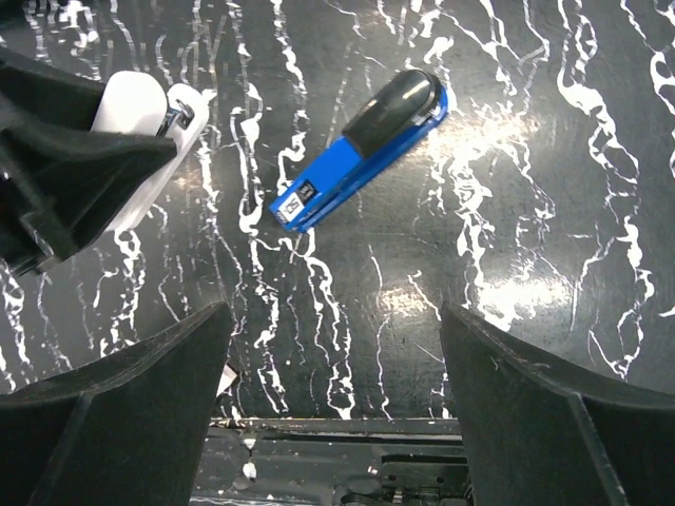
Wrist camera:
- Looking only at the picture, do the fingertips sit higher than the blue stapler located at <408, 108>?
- No.
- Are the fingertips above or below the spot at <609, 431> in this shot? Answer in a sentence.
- In the shot, the fingertips are above the spot at <609, 431>.
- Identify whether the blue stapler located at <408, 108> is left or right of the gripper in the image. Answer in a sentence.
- Compared with the jaws, the blue stapler located at <408, 108> is off to the right.
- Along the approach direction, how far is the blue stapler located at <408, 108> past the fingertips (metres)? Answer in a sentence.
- Ignoring sideways offset, the blue stapler located at <408, 108> is ahead of the fingertips along the tool axis by 0.150 meters.
